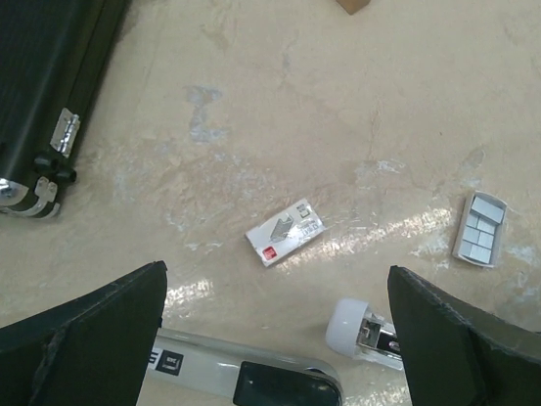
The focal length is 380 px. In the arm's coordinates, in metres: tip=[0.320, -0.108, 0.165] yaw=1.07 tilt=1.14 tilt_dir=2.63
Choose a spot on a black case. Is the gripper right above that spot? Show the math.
Black case: pixel (47, 23)
Where the gripper would land: (278, 300)
Gap right in the picture ~ -0.170 m
Gap up in the picture ~ 0.187 m
Picture right, in the arm's axes = (cos(yaw), sin(yaw)) = (cos(1.07), sin(1.07)) = (0.480, 0.877)
Picture up, in the arm's axes = (-sin(yaw), cos(yaw)) = (-0.877, 0.480)
Move = gap right * picture right + gap up * picture up = -0.170 * (0.480, 0.877) + 0.187 * (-0.877, 0.480) = (-0.246, -0.059) m
Goal = tip + move = (0.320, -0.108) + (-0.246, -0.059) = (0.074, -0.167) m
Distance to move = sqrt((-0.246)**2 + (-0.059)**2) = 0.253 m
Lined up (within 0.02 m)? 0.253 >= 0.02, so no
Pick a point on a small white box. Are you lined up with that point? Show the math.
Small white box: pixel (296, 224)
Where the gripper would land: (278, 300)
Gap right in the picture ~ 0.013 m
Gap up in the picture ~ 0.054 m
Picture right, in the arm's axes = (cos(yaw), sin(yaw)) = (cos(1.07), sin(1.07)) = (0.480, 0.877)
Picture up, in the arm's axes = (-sin(yaw), cos(yaw)) = (-0.877, 0.480)
Move = gap right * picture right + gap up * picture up = 0.013 * (0.480, 0.877) + 0.054 * (-0.877, 0.480) = (-0.041, 0.037) m
Goal = tip + move = (0.320, -0.108) + (-0.041, 0.037) = (0.279, -0.071) m
Distance to move = sqrt((-0.041)**2 + 0.037**2) = 0.055 m
Lined up (within 0.02 m)? 0.055 >= 0.02, so no
